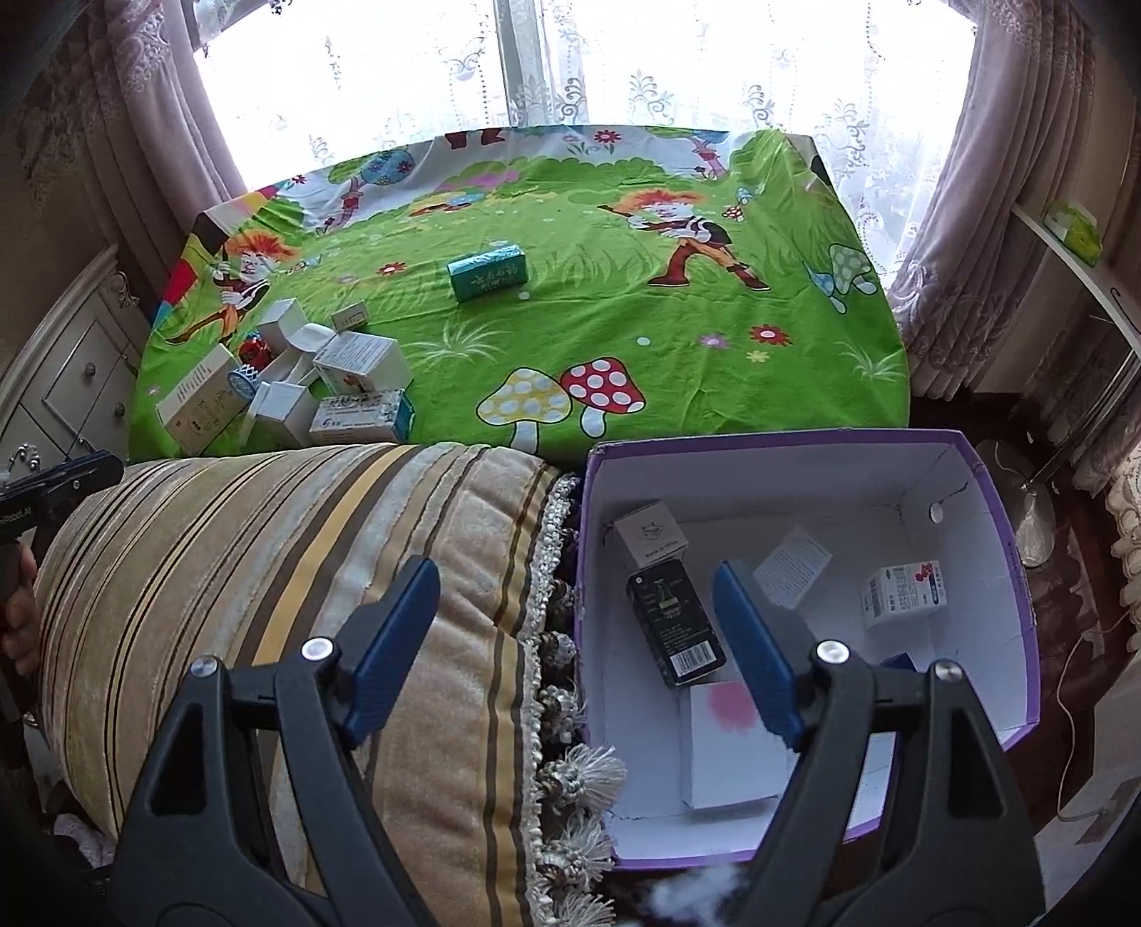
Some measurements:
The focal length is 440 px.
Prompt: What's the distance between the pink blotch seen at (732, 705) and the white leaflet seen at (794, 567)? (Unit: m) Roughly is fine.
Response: roughly 0.11 m

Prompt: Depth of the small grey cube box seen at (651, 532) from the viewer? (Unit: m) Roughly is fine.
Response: roughly 0.30 m

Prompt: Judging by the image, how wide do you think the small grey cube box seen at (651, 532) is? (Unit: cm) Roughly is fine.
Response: roughly 4 cm

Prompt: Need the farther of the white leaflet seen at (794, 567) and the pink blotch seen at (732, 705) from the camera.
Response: the white leaflet

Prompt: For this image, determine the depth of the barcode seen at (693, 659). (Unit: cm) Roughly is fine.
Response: roughly 26 cm

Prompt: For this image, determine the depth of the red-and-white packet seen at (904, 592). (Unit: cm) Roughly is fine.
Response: roughly 25 cm

